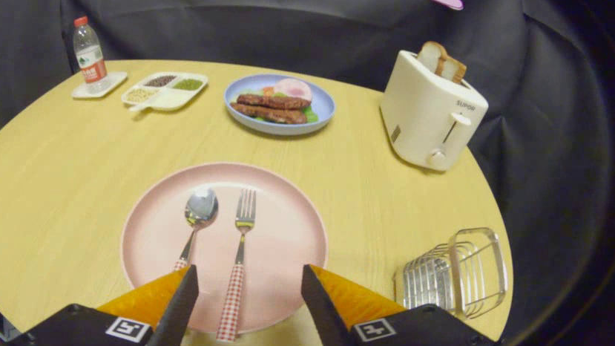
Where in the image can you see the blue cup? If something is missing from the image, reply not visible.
not visible
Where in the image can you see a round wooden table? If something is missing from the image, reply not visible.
x=58, y=174
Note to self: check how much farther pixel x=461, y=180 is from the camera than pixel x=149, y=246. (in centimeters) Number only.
21.5
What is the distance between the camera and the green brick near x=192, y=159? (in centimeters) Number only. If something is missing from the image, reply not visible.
not visible
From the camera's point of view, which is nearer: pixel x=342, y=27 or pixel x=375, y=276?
pixel x=375, y=276
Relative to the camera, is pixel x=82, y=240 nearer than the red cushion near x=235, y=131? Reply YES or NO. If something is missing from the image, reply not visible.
not visible
